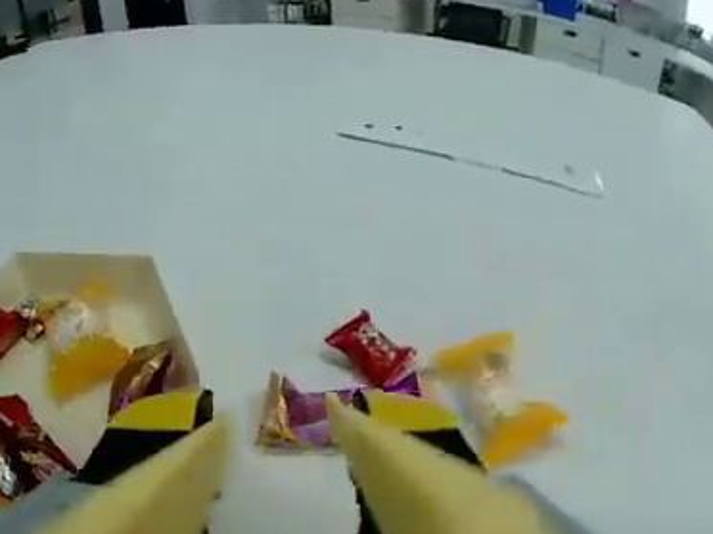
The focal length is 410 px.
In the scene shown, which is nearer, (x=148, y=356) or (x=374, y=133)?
(x=148, y=356)

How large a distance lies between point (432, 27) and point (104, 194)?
308.0 cm

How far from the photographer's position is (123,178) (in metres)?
0.331

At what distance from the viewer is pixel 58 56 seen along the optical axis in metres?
0.818

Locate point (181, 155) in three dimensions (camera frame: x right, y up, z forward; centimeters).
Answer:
(-17.6, 11.1, 36.7)

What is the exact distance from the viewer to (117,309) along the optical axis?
0.214m

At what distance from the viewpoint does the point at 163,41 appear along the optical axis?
808mm

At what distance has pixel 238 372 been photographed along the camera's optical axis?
0.667 ft

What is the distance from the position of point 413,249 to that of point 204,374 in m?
0.163

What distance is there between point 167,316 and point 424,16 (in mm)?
2879

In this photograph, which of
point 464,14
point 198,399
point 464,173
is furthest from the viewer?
point 464,14

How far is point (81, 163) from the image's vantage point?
1.151 feet

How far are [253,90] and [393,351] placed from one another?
1.450 ft

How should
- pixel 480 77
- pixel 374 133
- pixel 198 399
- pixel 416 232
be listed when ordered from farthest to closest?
pixel 480 77, pixel 374 133, pixel 416 232, pixel 198 399

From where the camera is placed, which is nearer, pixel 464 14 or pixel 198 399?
pixel 198 399

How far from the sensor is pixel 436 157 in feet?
1.264

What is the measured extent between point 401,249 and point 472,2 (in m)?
2.054

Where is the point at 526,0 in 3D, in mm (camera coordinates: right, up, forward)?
(1017, 1389, 1715)

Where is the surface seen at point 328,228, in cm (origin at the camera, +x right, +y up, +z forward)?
(-2.0, 2.8, 29.6)

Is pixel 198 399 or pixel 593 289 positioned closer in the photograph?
pixel 198 399

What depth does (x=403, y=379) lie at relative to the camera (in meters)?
0.198

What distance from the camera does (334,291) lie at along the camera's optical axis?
0.251m

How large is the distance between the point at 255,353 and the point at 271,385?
1.16 inches
